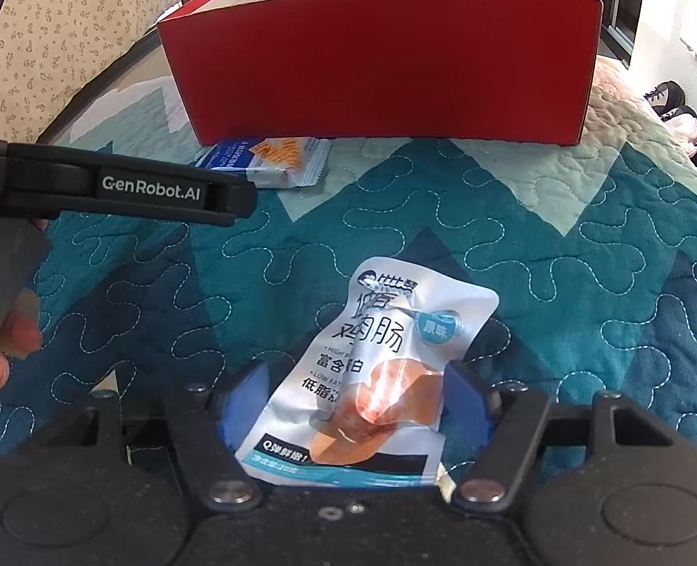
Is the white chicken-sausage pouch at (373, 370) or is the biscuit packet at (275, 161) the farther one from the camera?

The biscuit packet

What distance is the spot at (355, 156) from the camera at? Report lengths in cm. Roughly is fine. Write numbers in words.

Twenty-seven centimetres

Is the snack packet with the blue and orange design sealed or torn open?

It looks sealed

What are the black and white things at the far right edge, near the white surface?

A pair of shoes

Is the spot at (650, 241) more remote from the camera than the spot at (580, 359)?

Yes

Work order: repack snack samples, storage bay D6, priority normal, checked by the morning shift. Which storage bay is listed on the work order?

Bay D6

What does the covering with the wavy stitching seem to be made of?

Quilted fabric

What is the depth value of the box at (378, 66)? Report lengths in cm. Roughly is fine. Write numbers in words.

Twenty-three centimetres

